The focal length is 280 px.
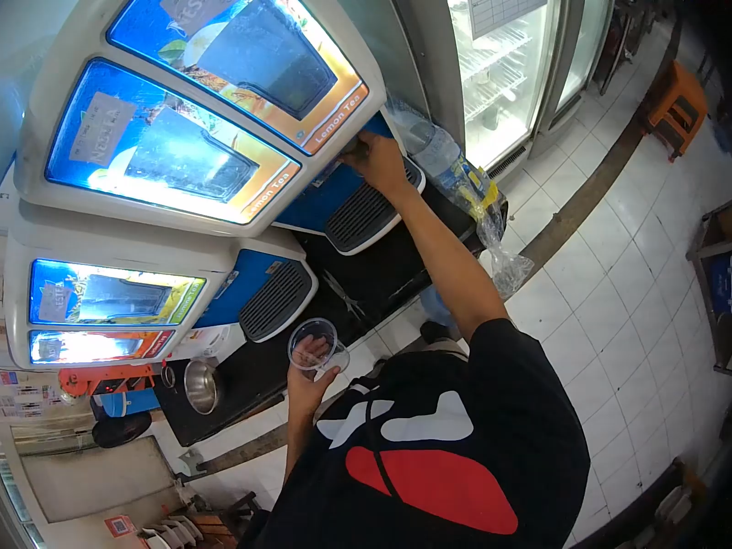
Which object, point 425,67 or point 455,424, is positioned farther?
point 425,67

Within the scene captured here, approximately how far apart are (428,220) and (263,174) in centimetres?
23.4

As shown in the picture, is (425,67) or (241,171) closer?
(241,171)

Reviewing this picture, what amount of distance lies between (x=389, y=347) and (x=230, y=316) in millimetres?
917

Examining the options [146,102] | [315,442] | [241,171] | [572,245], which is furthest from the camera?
[572,245]

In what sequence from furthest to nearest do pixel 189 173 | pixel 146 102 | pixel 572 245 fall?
1. pixel 572 245
2. pixel 189 173
3. pixel 146 102

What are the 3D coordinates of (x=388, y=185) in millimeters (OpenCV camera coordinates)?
(35, -133, 408)

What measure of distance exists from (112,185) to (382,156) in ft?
1.168

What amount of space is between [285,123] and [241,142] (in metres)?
0.048

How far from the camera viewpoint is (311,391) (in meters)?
0.431

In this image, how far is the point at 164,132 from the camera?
16.0 centimetres

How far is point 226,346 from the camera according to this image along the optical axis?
32.35 inches

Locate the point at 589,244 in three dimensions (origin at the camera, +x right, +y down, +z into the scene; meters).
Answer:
(1.234, -0.155, 1.172)

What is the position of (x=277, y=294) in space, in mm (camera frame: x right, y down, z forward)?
(-224, 51, 690)

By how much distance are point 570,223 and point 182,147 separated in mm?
1659

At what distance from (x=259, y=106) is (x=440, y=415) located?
0.394 metres

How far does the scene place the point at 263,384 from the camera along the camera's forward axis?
0.804m

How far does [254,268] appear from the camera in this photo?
642mm

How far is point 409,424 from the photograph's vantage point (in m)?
0.333

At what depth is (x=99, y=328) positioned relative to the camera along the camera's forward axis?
9.66 inches

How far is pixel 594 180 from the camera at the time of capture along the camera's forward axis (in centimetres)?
117.1

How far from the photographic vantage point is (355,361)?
1.442 metres

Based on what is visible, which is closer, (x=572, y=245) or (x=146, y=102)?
(x=146, y=102)
